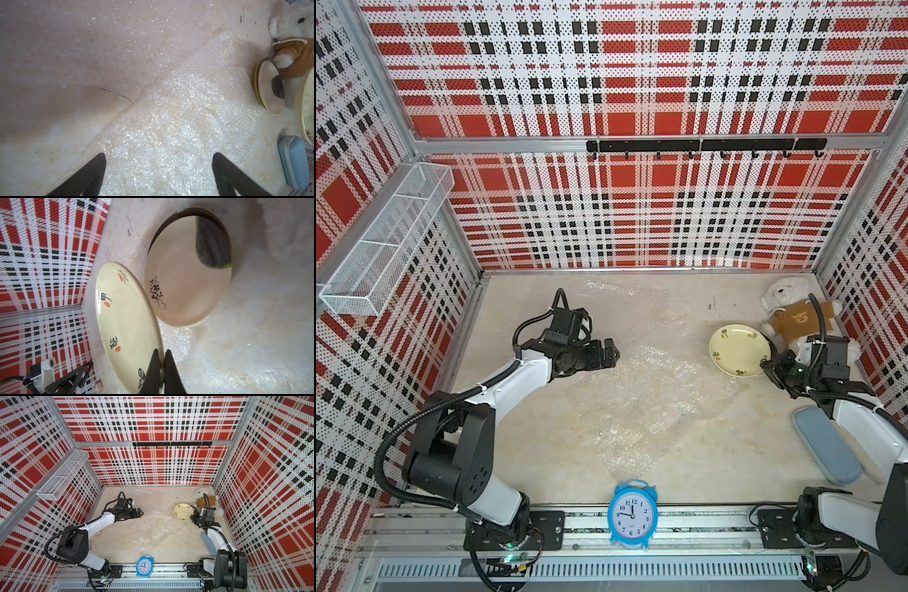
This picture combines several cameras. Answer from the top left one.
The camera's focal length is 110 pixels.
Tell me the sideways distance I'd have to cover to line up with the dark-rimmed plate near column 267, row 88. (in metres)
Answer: right: 0.342 metres
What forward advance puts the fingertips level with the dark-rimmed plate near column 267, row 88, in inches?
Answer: 10.2 inches
